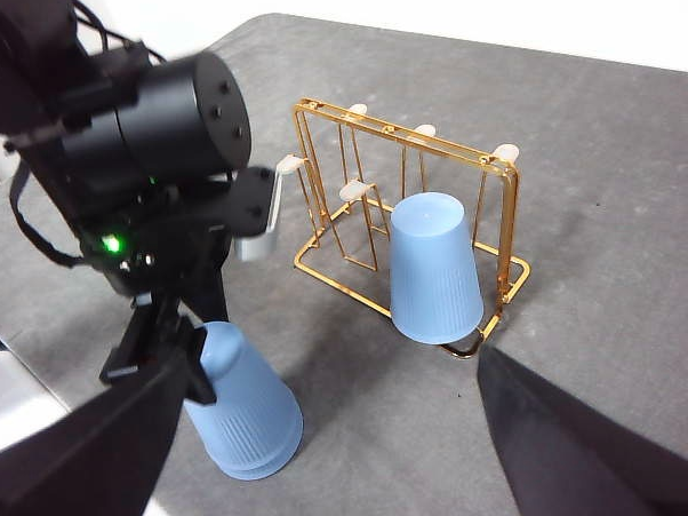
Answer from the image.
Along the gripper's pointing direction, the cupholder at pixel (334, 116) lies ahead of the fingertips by 370mm.
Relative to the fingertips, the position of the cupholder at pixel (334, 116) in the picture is higher.
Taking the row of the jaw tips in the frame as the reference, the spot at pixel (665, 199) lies above it.
